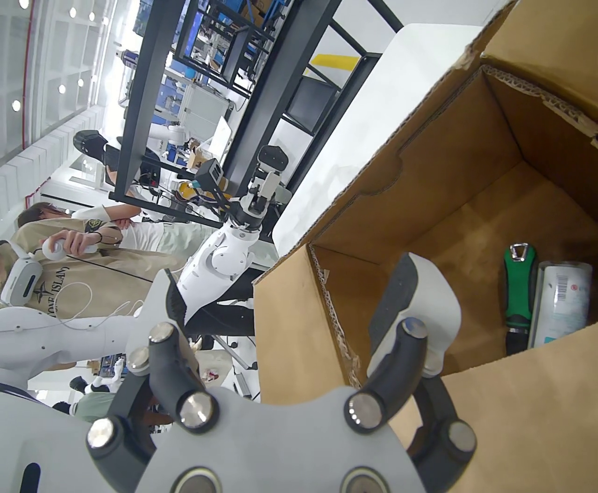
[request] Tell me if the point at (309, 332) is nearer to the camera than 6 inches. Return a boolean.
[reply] False
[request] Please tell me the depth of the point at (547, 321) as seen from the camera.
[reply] 7.1 inches
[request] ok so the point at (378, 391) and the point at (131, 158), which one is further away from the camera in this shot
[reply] The point at (131, 158)
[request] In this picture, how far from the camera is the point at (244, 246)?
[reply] 19.4 inches
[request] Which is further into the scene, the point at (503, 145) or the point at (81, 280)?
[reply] The point at (81, 280)
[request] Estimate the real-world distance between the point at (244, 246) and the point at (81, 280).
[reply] 25.6 inches
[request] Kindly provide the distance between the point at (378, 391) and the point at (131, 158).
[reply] 29.3 inches
